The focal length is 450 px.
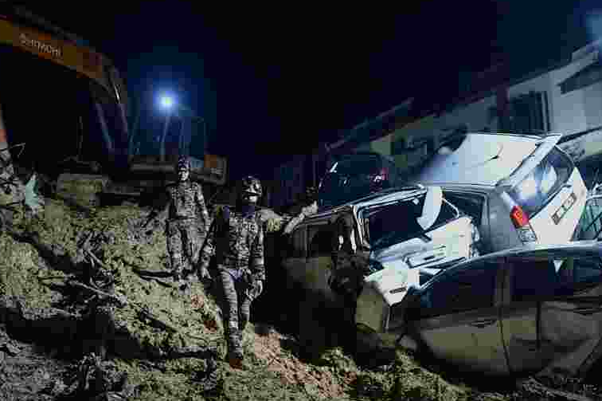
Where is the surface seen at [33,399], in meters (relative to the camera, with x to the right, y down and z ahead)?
(-2.36, 1.74, 4.04)

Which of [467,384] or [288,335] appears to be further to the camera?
[288,335]

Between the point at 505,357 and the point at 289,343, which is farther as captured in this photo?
the point at 289,343

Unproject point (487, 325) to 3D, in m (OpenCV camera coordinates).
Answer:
(1.67, 1.12, 4.05)

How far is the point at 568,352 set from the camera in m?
3.63

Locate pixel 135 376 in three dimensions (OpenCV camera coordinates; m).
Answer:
(-1.54, 1.64, 4.27)

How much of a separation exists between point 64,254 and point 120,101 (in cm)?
391

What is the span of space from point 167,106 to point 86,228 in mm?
4630

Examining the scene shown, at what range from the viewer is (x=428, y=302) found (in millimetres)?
4577

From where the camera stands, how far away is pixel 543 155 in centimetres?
612

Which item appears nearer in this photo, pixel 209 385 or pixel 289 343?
pixel 209 385

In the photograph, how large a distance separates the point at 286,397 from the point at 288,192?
19969mm

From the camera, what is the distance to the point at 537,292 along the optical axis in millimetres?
3817

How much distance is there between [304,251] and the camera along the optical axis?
22.1 feet

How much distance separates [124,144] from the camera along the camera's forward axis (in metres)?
9.49

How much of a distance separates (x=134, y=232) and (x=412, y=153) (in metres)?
12.9

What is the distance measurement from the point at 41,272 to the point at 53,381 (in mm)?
1743

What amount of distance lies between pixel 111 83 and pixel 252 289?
5.44m

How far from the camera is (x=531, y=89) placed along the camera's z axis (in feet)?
46.0

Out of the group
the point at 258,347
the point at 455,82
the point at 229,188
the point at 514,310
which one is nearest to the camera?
the point at 514,310

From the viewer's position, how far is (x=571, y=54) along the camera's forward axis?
13.2m

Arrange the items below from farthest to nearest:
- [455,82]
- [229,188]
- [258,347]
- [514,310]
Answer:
[455,82], [229,188], [258,347], [514,310]

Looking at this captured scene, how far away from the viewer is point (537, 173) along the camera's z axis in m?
6.00
